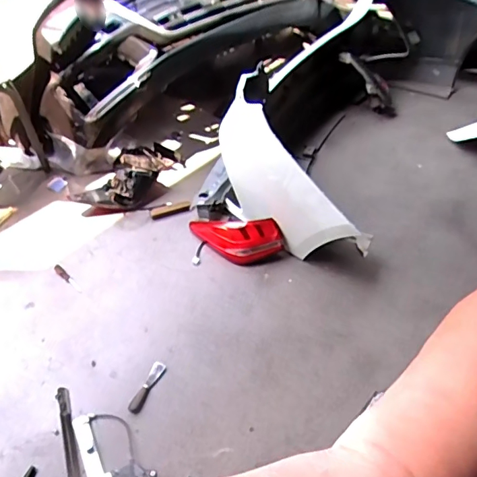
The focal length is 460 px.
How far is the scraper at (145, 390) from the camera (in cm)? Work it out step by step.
Opposite edges: (162, 363), (131, 412)
Real size ≈ 18.0 cm
Size in the image = √((162 − 131)² + (412 − 363)²) = 58 px
Distance = focal length × real size / size in the image = 460 × 18.0 / 58 = 142.8 cm
